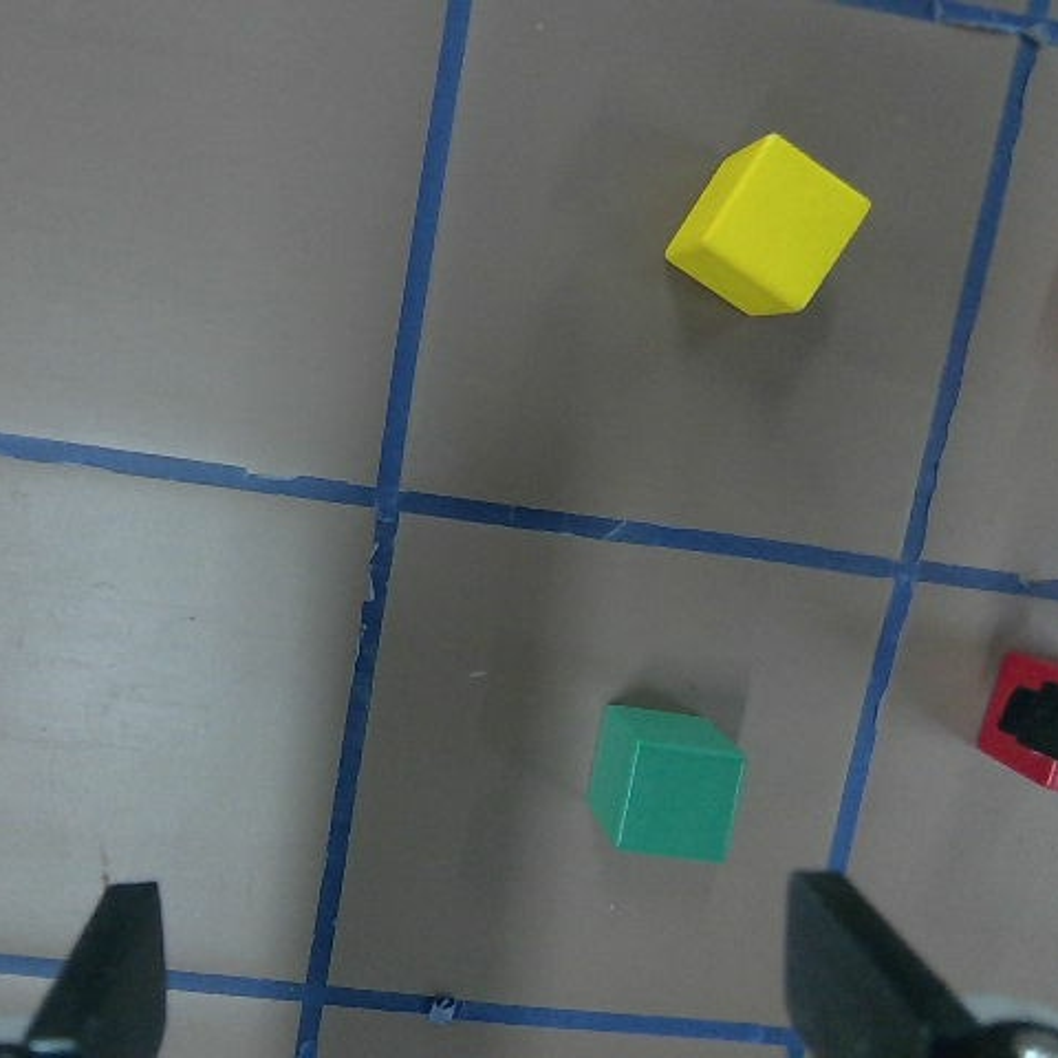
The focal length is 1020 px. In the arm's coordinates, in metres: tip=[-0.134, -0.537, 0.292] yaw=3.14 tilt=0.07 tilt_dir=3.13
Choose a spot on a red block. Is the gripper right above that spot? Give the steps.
Red block: pixel (1026, 671)
Spot straight below the gripper: (372, 587)
Gap right in the picture ~ 0.300 m
Gap up in the picture ~ -0.049 m
Picture right, in the arm's axes = (cos(yaw), sin(yaw)) = (cos(3.14), sin(3.14)) = (-1.000, 0.002)
Picture up, in the arm's axes = (-sin(yaw), cos(yaw)) = (-0.002, -1.000)
Move = gap right * picture right + gap up * picture up = 0.300 * (-1.000, 0.002) + (-0.049) * (-0.002, -1.000) = (-0.300, 0.050) m
Goal = tip + move = (-0.134, -0.537) + (-0.300, 0.050) = (-0.434, -0.487) m
Length of the move = sqrt((-0.300)**2 + 0.050**2) = 0.304 m
Lined up (within 0.02 m)? 0.304 >= 0.02, so no
